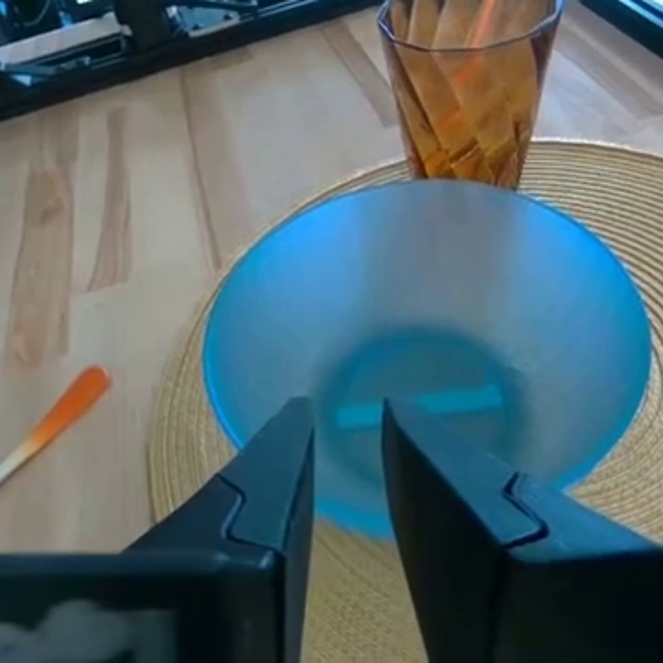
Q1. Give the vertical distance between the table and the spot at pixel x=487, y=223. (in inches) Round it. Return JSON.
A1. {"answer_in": 2}

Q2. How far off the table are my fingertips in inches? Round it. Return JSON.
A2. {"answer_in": 6}

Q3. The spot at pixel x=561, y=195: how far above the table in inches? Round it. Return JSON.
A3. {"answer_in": 0}

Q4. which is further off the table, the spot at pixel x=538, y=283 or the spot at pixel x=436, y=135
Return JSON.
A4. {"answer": "spot at pixel x=436, y=135"}

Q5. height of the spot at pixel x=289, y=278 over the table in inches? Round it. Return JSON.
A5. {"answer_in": 2}

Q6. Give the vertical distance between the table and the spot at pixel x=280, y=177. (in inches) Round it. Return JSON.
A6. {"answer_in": 0}

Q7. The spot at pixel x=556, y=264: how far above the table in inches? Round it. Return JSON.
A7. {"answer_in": 2}

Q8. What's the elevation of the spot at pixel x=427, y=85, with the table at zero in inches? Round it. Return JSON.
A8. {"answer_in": 4}

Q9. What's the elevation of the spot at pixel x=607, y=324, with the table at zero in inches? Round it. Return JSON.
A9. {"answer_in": 2}

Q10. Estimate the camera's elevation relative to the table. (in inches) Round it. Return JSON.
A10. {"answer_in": 10}

